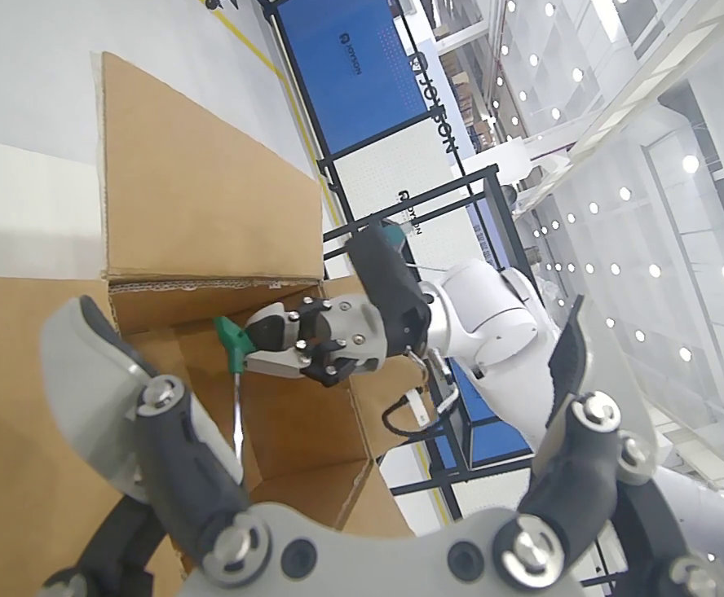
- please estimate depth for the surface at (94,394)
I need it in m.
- 0.085 m, roughly.
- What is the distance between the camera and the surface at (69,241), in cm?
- It's roughly 36.4 cm from the lens.
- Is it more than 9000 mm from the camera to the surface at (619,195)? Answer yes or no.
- no
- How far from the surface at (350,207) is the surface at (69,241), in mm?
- 2931 mm
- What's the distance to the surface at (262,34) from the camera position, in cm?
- I'd say 295.2 cm.
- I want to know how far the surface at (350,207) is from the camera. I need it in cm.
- The surface at (350,207) sits about 320.5 cm away.
